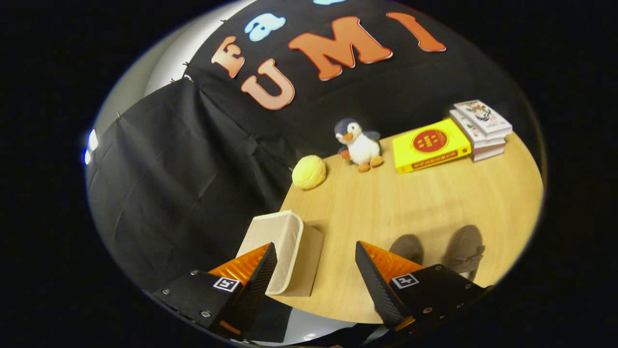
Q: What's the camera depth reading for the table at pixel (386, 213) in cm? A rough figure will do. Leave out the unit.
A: 36
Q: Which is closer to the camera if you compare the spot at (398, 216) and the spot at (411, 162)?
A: spot at (398, 216)
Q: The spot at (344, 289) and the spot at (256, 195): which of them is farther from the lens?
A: spot at (256, 195)
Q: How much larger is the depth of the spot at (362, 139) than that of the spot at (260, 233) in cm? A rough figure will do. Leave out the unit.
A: 15
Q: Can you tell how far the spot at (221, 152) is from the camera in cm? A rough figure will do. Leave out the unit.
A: 99
